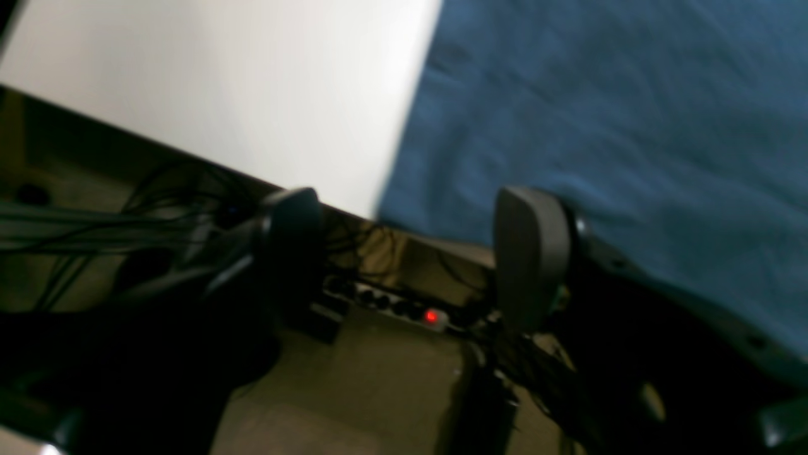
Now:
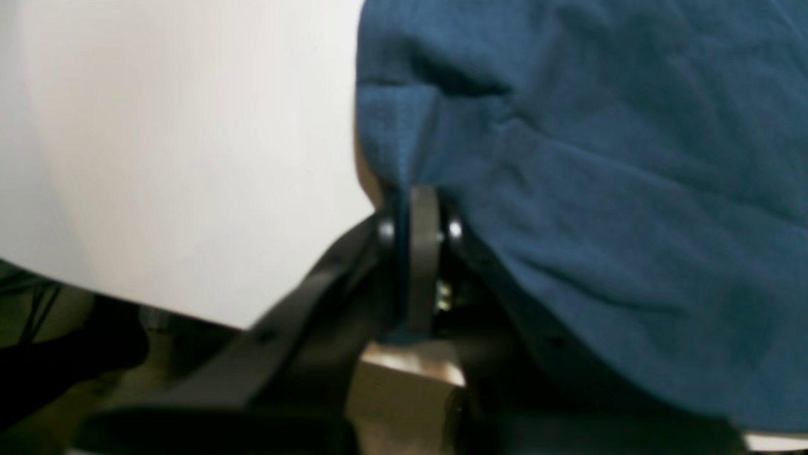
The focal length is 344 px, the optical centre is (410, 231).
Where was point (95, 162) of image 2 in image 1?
[270, 94]
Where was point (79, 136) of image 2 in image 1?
[263, 78]
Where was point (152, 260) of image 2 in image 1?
[295, 157]
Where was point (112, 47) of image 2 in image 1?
[292, 30]
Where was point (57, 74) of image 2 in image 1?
[256, 41]
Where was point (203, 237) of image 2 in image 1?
[330, 146]
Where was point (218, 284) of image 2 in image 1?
[335, 176]
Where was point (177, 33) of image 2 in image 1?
[332, 26]
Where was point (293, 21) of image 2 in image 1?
[402, 26]
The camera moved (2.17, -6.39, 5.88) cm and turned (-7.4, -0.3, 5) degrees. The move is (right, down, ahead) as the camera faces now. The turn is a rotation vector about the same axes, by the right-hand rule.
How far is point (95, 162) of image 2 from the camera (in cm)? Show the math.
Match in image 1: (270, 94)
Lens distortion: small
With the camera's turn undone = (270, 94) rotated by (7.4, 0.3, -5) degrees = (250, 54)
Disparity in x = 250 − 95 = 155 px
Pixels from centre = 250 − 410 = -160 px
Depth = (focal length × move right − pixels from centre × move ahead) ÷ disparity = (344 × 2.17 − (-160) × 5.88) ÷ 155 = (746.48 − (-940.8)) ÷ 155 = 1687.28 ÷ 155 = 10.9 cm
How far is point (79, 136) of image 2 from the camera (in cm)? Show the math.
Match in image 1: (263, 78)
Lens distortion: small
With the camera's turn undone = (263, 78) rotated by (7.4, 0.3, -5) degrees = (240, 36)
Disparity in x = 240 − 79 = 161 px
Pixels from centre = 240 − 410 = -170 px
Depth = (focal length × move right − pixels from centre × move ahead) ÷ disparity = (344 × 2.17 − (-170) × 5.88) ÷ 161 = (746.48 − (-999.6)) ÷ 161 = 1746.08 ÷ 161 = 10.8 cm
